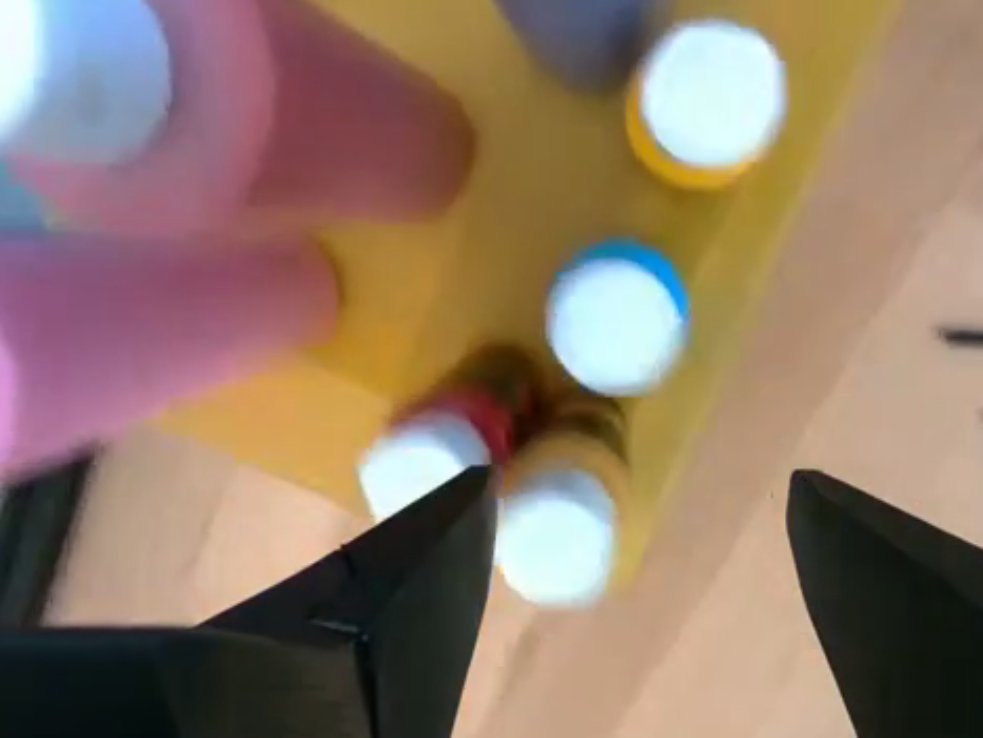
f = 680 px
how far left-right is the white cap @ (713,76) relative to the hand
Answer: 15 millimeters right.
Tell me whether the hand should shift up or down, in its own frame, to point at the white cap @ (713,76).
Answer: Up.
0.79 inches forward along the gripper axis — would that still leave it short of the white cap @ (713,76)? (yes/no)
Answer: Yes.
